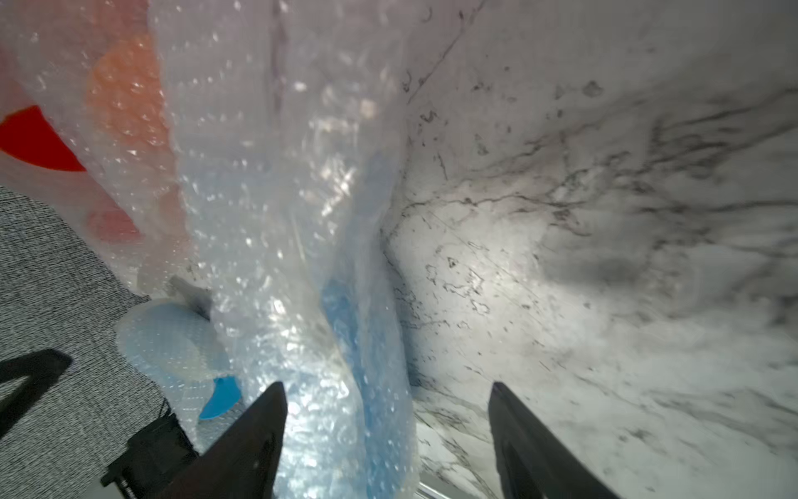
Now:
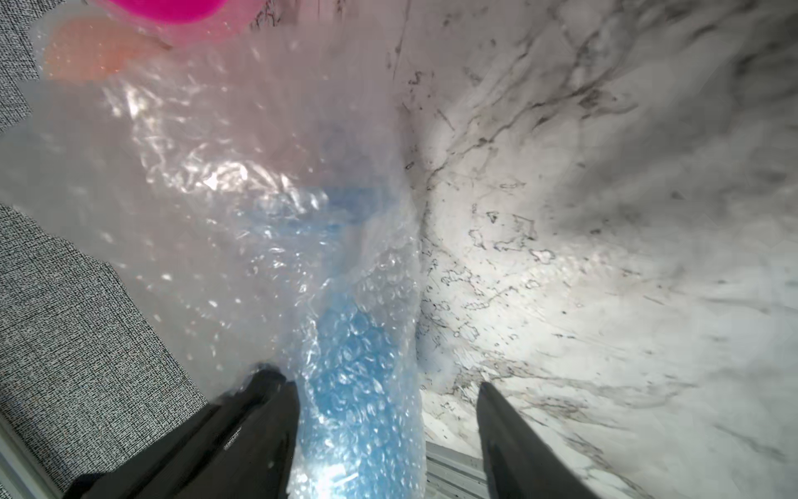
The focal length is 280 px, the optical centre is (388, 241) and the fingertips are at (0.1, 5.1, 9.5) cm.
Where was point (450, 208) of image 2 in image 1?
[417, 239]
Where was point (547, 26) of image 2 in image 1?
[555, 144]
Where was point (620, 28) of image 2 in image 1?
[602, 176]
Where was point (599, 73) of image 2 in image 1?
[575, 200]
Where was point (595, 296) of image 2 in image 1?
[507, 350]
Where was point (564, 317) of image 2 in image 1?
[478, 356]
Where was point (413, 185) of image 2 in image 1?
[391, 203]
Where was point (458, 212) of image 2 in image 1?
[422, 246]
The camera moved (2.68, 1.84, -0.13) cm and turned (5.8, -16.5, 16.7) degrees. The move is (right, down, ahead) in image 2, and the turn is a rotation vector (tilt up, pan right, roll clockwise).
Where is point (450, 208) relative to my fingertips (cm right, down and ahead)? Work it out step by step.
Match in image 1: (417, 239)
Lens distortion: small
Without the rotation = (417, 239) rotated by (-5.8, 16.5, -16.7) degrees = (505, 247)
Shift in x = 505 − 450 = 55 px
Pixels from centre = 505 − 388 = 117 px
Depth = (focal length × move right − pixels from centre × move ahead) ÷ shift = (280 × 2.68 − 117 × (-0.13)) ÷ 55 = (750.4 − (-15.21)) ÷ 55 = 765.61 ÷ 55 = 13.9 cm
Right of the camera = (x − centre x) × depth ÷ focal length = (450 − 388) × 13.9 ÷ 280 = 3.1 cm
Down from the camera = (y − centre y) × depth ÷ focal length = (208 − 241) × 13.9 ÷ 280 = -1.6 cm
Offset = (right, down, depth) − fingertips = (3.1, -1.6, 13.9) − (0.1, 5.1, 9.5) = (3.0, -6.7, 4.4) cm
Between the fingers? no
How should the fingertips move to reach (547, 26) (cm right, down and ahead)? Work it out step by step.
Match in image 1: (555, 144)
Lens distortion: small
Without the rotation = (555, 144) rotated by (-5.8, 16.5, -16.7) degrees = (636, 92)
Shift in x = 636 − 547 = 89 px
Pixels from centre = 636 − 388 = 248 px
Depth = (focal length × move right − pixels from centre × move ahead) ÷ shift = (280 × 2.68 − 248 × (-0.13)) ÷ 89 = (750.4 − (-32.24)) ÷ 89 = 782.64 ÷ 89 = 8.8 cm
Right of the camera ≈ 5.0 cm
Down from the camera ≈ -6.3 cm
Offset = (right, down, depth) − fingertips = (5.0, -6.3, 8.8) − (0.1, 5.1, 9.5) = (4.9, -11.4, -0.7) cm
Between the fingers? no
